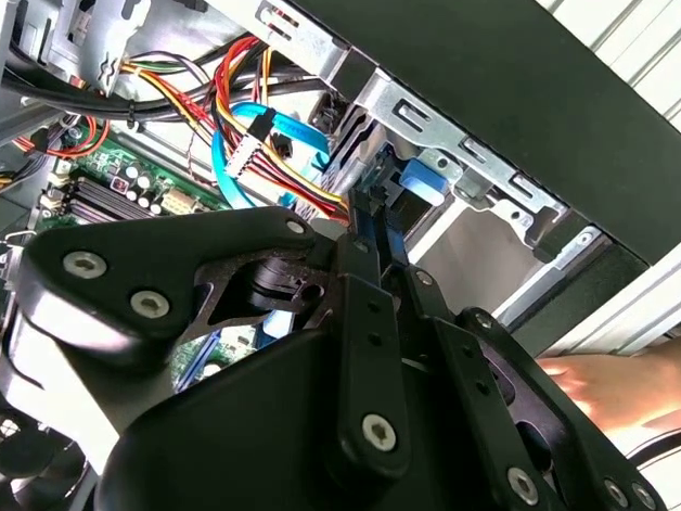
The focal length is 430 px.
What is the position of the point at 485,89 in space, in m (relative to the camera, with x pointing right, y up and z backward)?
(0.041, 0.047, -0.121)

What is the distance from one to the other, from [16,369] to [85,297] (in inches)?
1.01

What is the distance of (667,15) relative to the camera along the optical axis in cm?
26.6

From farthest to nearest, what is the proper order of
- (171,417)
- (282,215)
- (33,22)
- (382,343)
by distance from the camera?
(33,22), (282,215), (382,343), (171,417)

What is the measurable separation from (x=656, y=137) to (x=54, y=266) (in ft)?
0.520

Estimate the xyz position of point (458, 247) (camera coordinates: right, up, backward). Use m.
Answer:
(0.074, 0.005, -0.269)

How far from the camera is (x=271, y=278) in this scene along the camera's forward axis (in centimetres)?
10.9

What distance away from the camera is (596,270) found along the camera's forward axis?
155 mm

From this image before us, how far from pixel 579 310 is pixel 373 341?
11.6cm

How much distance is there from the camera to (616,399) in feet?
1.257

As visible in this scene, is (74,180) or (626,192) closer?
(626,192)

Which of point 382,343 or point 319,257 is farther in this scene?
point 319,257

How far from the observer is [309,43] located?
119 mm

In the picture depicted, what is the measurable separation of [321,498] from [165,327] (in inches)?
1.37

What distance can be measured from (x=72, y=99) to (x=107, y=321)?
0.201 meters

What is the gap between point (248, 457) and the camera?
6.1 cm

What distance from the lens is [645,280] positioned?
1.222 ft

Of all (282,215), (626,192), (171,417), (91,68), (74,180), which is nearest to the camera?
(171,417)

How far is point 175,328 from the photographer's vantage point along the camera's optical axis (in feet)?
0.225

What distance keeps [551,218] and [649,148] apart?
36 mm

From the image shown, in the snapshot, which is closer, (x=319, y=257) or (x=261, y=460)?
(x=261, y=460)

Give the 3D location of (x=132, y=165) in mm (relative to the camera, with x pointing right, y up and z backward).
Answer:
(-145, 63, -298)

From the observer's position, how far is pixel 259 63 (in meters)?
0.207
